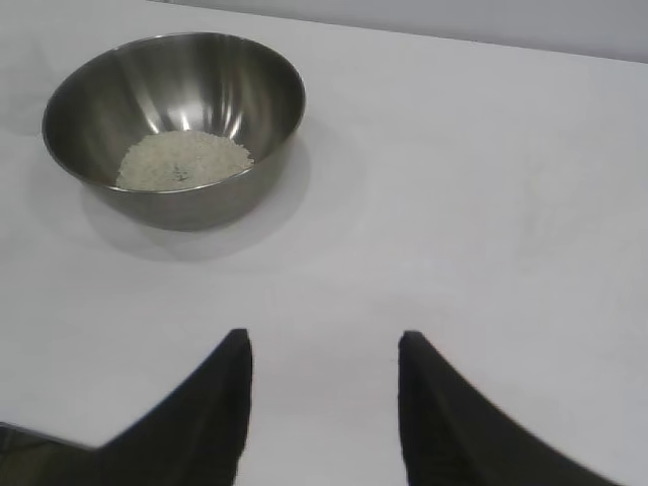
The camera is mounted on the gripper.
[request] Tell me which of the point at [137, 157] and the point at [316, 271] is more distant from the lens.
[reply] the point at [137, 157]
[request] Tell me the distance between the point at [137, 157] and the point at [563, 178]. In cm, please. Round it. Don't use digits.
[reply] thirty centimetres
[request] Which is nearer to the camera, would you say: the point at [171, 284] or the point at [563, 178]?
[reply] the point at [171, 284]
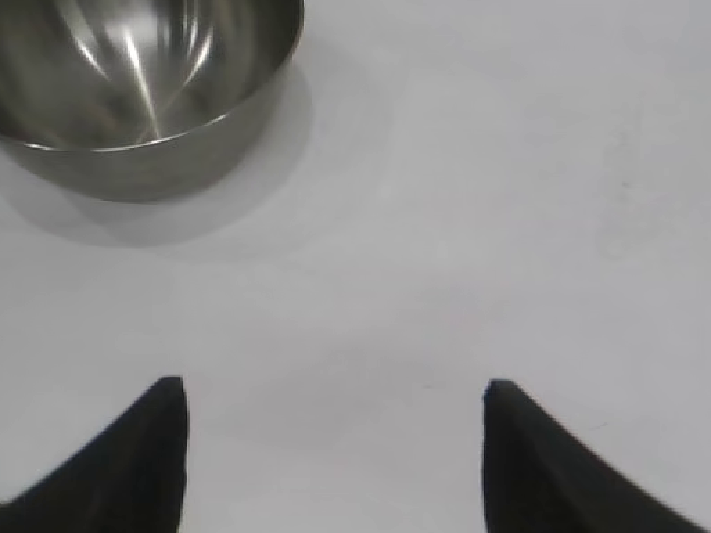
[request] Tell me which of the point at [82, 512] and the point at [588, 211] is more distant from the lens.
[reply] the point at [588, 211]
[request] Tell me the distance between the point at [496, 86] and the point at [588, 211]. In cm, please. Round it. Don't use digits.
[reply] nine centimetres
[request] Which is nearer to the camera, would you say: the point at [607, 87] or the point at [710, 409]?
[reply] the point at [710, 409]
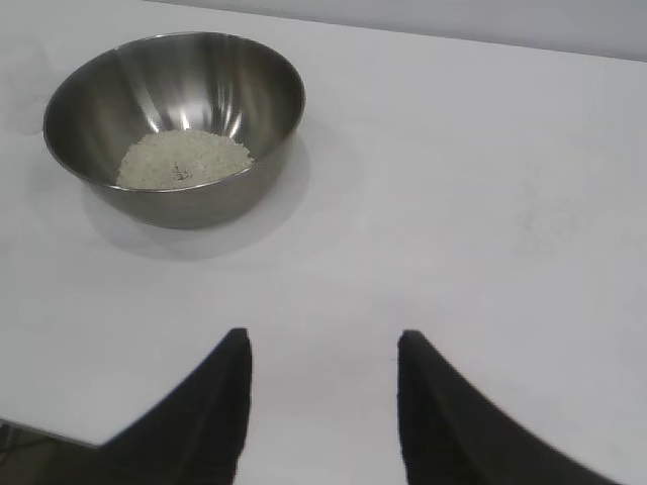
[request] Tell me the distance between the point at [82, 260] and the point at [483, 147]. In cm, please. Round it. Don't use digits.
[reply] twenty-nine centimetres
